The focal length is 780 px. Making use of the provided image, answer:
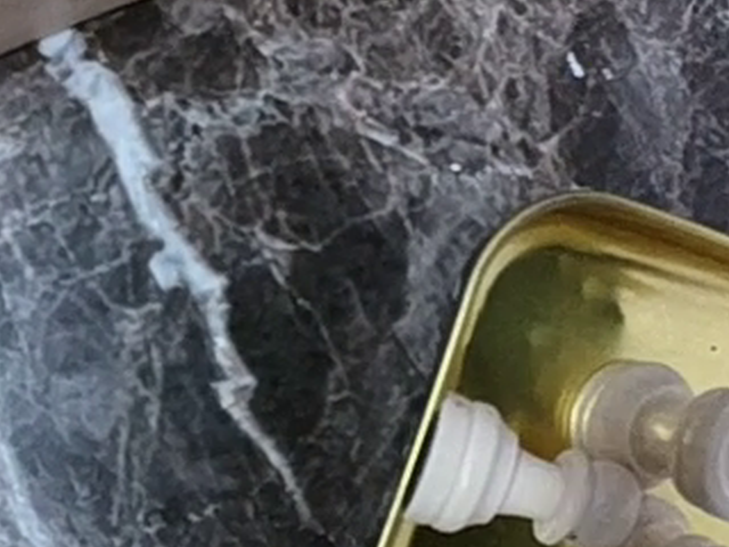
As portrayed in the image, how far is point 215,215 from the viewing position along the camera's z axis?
0.095m

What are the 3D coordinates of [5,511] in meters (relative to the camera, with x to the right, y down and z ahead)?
(-0.046, 0.031, 0.091)

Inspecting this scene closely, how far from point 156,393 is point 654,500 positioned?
65mm

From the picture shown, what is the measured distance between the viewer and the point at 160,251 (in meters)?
0.094

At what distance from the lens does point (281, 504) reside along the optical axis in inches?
3.80

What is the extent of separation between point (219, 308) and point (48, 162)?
2.9 cm

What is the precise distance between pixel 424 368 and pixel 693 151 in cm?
5.1

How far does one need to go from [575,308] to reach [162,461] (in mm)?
57

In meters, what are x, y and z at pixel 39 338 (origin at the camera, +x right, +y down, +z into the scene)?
(-0.040, 0.008, 0.092)

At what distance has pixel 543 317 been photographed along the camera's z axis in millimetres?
100

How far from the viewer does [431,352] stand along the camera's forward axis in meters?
0.100

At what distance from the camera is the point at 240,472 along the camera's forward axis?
9.6 centimetres

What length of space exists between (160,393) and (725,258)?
3.13 inches

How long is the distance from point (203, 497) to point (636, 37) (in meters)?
0.087

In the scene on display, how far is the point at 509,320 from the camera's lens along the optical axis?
3.91 inches

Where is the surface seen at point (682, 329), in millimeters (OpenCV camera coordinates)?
(45, 7, 104)

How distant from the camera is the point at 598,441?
9.2cm

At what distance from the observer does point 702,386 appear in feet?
0.342
